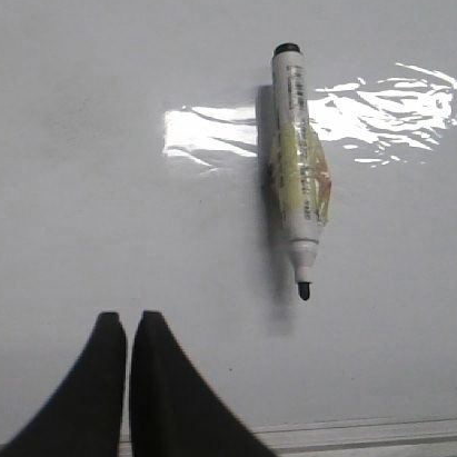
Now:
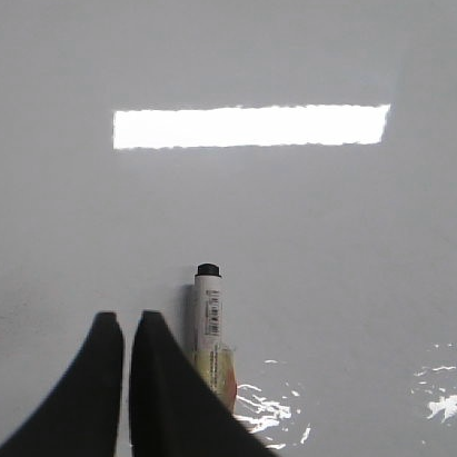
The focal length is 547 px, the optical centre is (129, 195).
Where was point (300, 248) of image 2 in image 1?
[392, 35]
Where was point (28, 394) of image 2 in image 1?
[90, 197]
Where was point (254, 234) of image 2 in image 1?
[335, 24]
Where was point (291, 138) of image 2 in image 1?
out of view
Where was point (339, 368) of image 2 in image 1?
[456, 154]
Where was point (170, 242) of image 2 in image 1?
[239, 40]
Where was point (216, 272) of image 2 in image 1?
[295, 49]
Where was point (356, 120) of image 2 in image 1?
out of view
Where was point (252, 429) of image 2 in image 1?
[356, 223]
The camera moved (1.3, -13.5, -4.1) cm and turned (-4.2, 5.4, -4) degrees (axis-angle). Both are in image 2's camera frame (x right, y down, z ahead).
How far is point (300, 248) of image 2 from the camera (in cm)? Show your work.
In image 1: (392, 35)
Lens distortion: small
With the camera's turn undone = (392, 35) rotated by (4.2, -5.4, 4) degrees = (348, 15)
Parallax in y = 15 - 248 = -233 px
Pixels from centre = 15 - 195 = -180 px
Depth = (focal length × move down - pixels from centre × move ahead) / parallax = (547 × (-13.5) - (-180) × (-4.1)) / (-233) = (-7384.5 - 738) / (-233) = -8122.5 / (-233) = 34.9 cm
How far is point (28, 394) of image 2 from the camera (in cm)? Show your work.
In image 1: (90, 197)
Lens distortion: small
With the camera's turn undone = (90, 197) rotated by (4.2, -5.4, 4) degrees = (39, 152)
Parallax in y = 152 - 394 = -242 px
Pixels from centre = 152 - 195 = -43 px
Depth = (focal length × move down - pixels from centre × move ahead) / parallax = (547 × (-13.5) - (-43) × (-4.1)) / (-242) = (-7384.5 - 176.3) / (-242) = -7560.8 / (-242) = 31.2 cm
